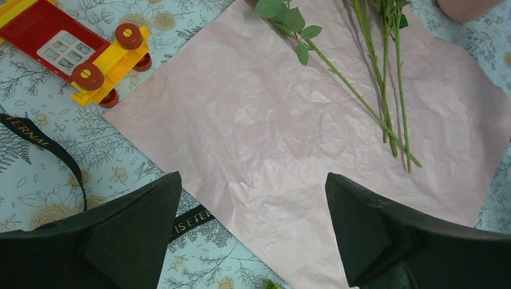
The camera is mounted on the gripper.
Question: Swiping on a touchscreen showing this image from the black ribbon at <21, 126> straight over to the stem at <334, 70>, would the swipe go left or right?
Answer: Right

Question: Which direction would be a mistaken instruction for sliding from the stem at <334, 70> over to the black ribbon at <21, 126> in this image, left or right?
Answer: Right

